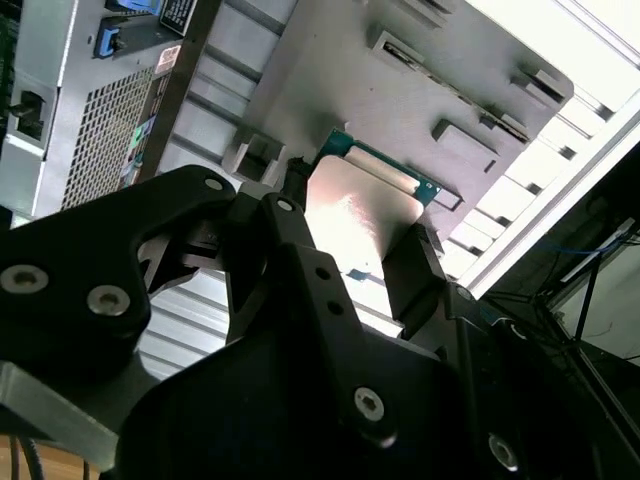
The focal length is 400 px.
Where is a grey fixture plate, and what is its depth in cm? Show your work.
Pixel: (325, 80)
Opposite edges: (285, 30), (516, 155)
Size in pixels = √((516 - 285)² + (155 - 30)²) = 263 px
True size ≈ 21.5 cm
Distance = focal length · true size / size in pixels = 400 · 21.5 / 263 = 32.7 cm
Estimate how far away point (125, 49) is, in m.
0.203
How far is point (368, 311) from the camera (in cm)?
44.0
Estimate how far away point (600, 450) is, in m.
0.079
